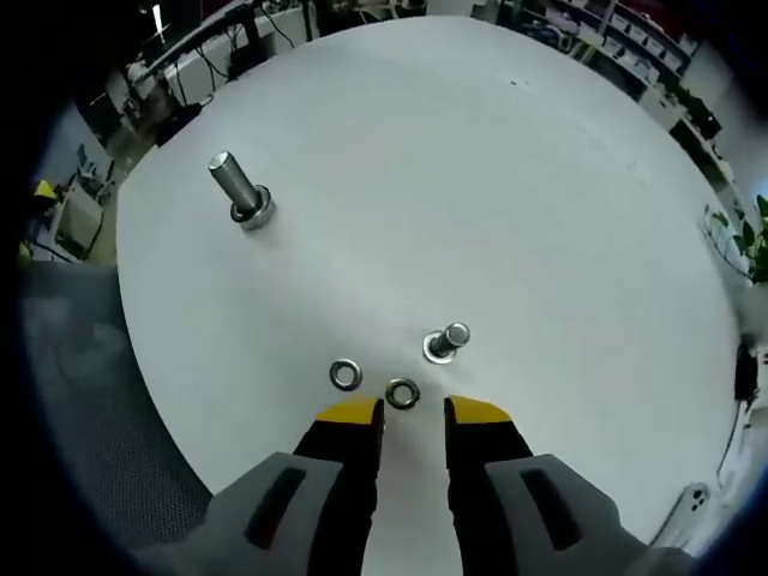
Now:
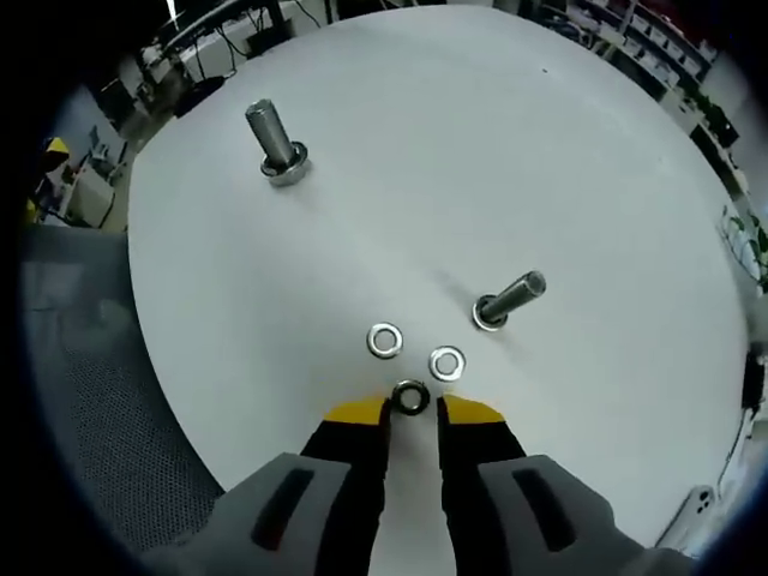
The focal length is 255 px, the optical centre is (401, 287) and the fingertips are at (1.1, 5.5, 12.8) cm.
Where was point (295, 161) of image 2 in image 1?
[261, 206]
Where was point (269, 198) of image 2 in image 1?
[240, 241]
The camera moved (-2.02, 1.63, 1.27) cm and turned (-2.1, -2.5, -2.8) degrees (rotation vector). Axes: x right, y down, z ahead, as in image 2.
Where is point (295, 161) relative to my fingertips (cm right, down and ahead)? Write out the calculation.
In image 1: (261, 206)
Lens distortion: too large to triangulate
Estimated depth: about 14.8 cm
Right of the camera: about -7.3 cm
Down from the camera: about -8.6 cm
Offset = (right, down, depth) - fingertips = (-7.3, -8.6, 14.8) - (1.1, 5.5, 12.8) = (-8.4, -14.1, 2.0) cm
Between the fingers? no
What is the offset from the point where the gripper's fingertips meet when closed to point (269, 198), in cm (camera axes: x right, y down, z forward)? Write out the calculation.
In image 1: (240, 241)
Lens distortion: too large to triangulate
Estimated depth: about 16.1 cm
Right of the camera: about -9.8 cm
Down from the camera: about -6.5 cm
Offset = (right, down, depth) - fingertips = (-9.8, -6.5, 16.1) - (1.1, 5.5, 12.8) = (-10.9, -12.0, 3.3) cm
Between the fingers? no
